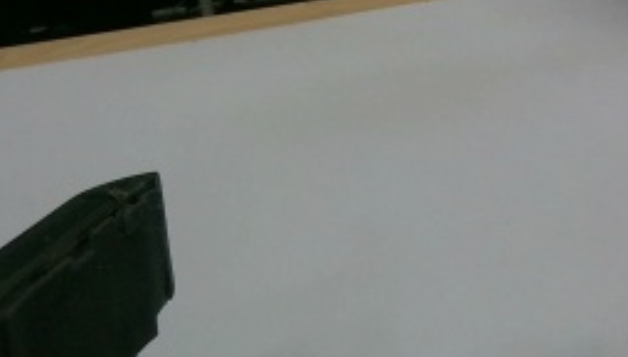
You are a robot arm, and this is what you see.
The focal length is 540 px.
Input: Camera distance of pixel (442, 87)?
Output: approx. 0.338 meters
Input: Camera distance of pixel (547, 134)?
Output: approx. 0.289 meters
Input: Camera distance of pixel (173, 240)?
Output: approx. 0.243 meters
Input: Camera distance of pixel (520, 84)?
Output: approx. 0.334 meters
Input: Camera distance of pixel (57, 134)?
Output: approx. 0.318 meters
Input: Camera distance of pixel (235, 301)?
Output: approx. 0.213 meters
